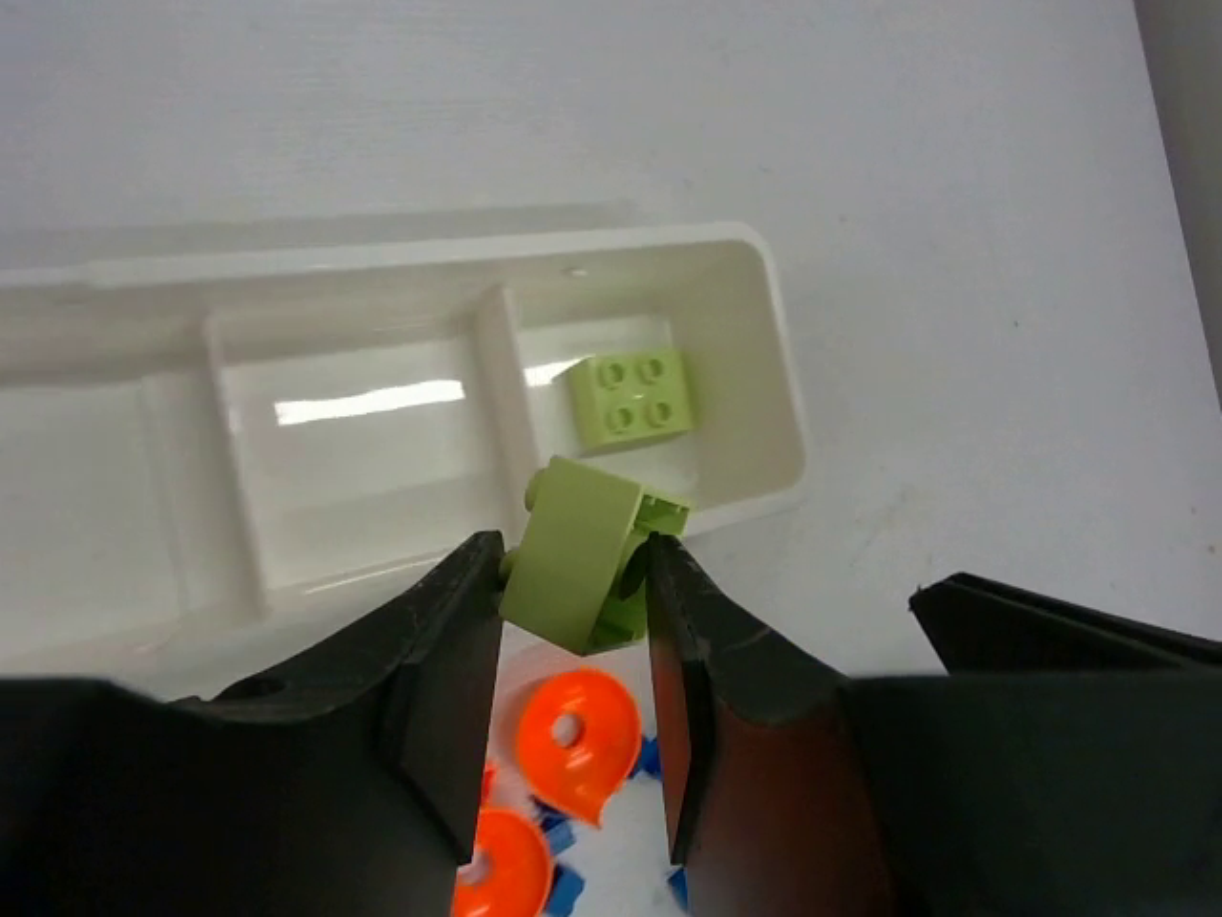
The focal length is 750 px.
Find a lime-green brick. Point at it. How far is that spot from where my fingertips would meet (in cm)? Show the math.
Where the fingertips would meet: at (586, 550), depth ≈ 14.9 cm
Lime-green brick: at (631, 396), depth ≈ 26.5 cm
Ahead = object depth - fingertip depth = 26.5 - 14.9 = 11.6 cm
Right of the fingertips ≈ 1.1 cm
Down from the fingertips ≈ -4.2 cm
Total distance = sqrt(ahead^2 + right^2 + down^2) = sqrt(11.6^2 + 1.1^2 + (-4.2)^2) = 12.4 cm
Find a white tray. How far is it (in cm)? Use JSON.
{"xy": [252, 438], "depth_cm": 23.4}
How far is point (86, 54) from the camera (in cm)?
22.6
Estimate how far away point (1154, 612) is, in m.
0.421
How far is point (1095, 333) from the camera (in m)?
0.418
